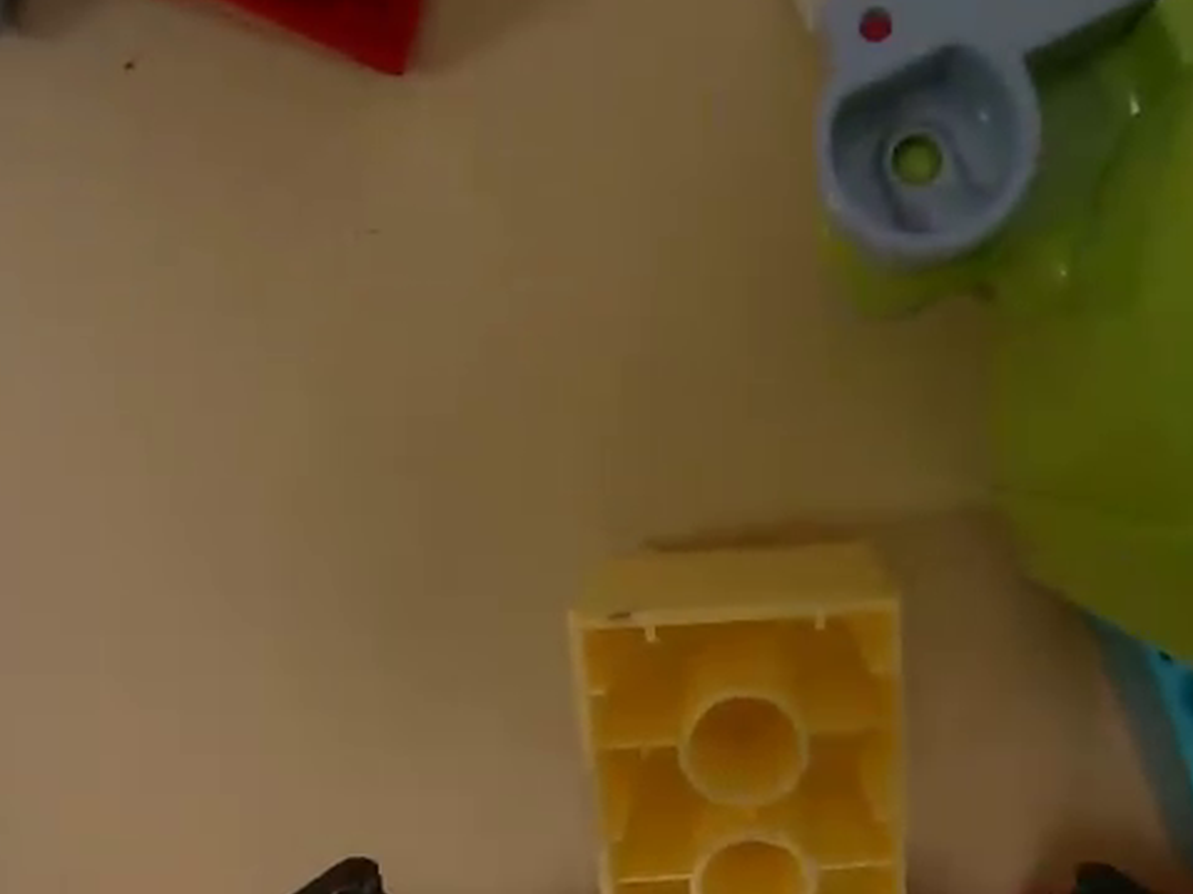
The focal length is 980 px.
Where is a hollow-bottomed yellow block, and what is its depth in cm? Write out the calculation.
Position in the image: (738, 673)
Edge pixels: (598, 792), (899, 773)
Size in pixels = sqrt((899 - 598)^2 + (792 - 773)^2) = 302 px
Physical size: about 3.2 cm
Depth = focal length * physical size / size in pixels = 980 * 3.2 / 302 = 10.4 cm
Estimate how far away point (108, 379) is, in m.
0.11
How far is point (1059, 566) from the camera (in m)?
0.09
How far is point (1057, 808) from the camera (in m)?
0.12
